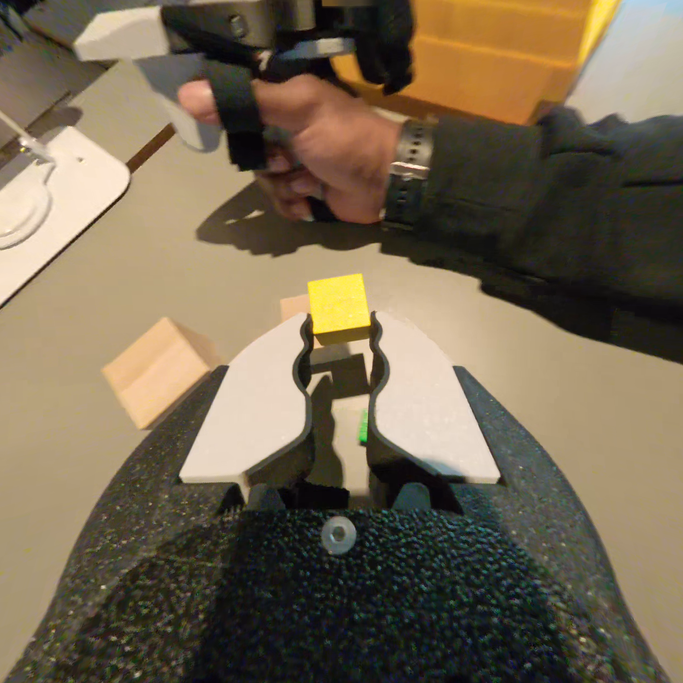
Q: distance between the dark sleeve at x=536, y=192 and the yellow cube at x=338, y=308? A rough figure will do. 14 cm
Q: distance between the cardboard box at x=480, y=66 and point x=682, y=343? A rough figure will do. 25 cm
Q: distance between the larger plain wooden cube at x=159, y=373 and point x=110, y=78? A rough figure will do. 44 cm
